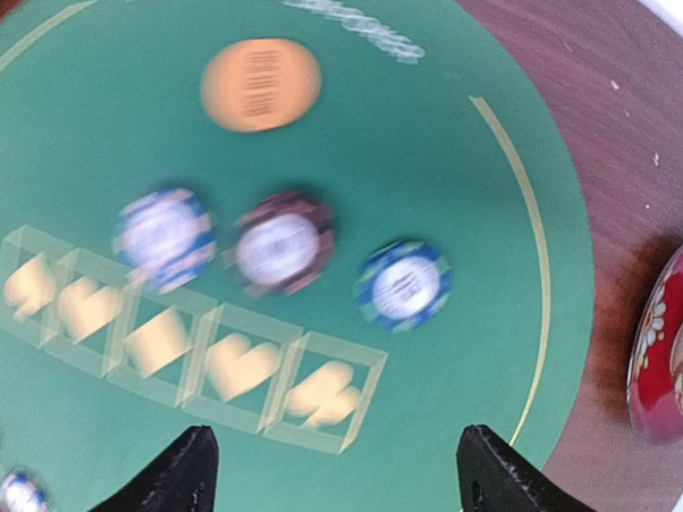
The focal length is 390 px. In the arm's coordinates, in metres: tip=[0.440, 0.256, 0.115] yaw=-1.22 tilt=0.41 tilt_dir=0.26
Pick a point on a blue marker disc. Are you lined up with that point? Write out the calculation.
Blue marker disc: at (405, 282)
Spot straight below the gripper: (329, 353)
Error right in the image: about 0.038 m
Error up in the image: about 0.036 m
Image right, in the arm's axes = (cos(yaw), sin(yaw)) = (cos(-1.22), sin(-1.22)) = (0.344, -0.939)
Image up, in the arm's axes = (-sin(yaw), cos(yaw)) = (0.939, 0.344)
Move = error right * image right + error up * image up = 0.038 * (0.344, -0.939) + 0.036 * (0.939, 0.344) = (0.047, -0.023) m
Goal = tip + move = (0.440, 0.256) + (0.047, -0.023) = (0.487, 0.233) m
Distance to move = sqrt(0.047^2 + (-0.023)^2) = 0.052 m
Lined up (within 0.02 m)? 0.052 >= 0.02, so no
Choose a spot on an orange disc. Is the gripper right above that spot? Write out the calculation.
Orange disc: at (261, 84)
Spot straight below the gripper: (329, 353)
Error right in the image: about -0.031 m
Error up in the image: about 0.138 m
Image right, in the arm's axes = (cos(yaw), sin(yaw)) = (cos(-1.22), sin(-1.22)) = (0.344, -0.939)
Image up, in the arm's axes = (-sin(yaw), cos(yaw)) = (0.939, 0.344)
Move = error right * image right + error up * image up = -0.031 * (0.344, -0.939) + 0.138 * (0.939, 0.344) = (0.119, 0.077) m
Goal = tip + move = (0.440, 0.256) + (0.119, 0.077) = (0.559, 0.333) m
Distance to move = sqrt(0.119^2 + 0.077^2) = 0.142 m
Lined up (within 0.02 m)? 0.142 >= 0.02, so no
